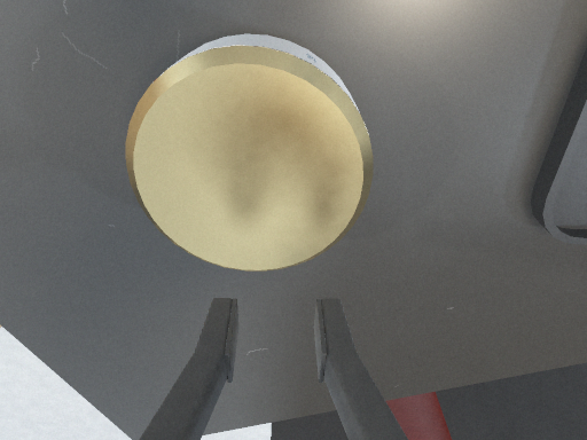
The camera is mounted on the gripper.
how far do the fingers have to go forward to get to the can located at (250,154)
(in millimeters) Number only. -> 31
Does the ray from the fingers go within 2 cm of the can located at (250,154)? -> no
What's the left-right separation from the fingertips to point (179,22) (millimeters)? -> left by 33
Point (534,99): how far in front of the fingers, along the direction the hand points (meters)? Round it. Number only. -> 0.06
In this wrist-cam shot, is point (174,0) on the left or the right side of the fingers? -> left
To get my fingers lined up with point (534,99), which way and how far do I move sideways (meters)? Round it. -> right by 0.10
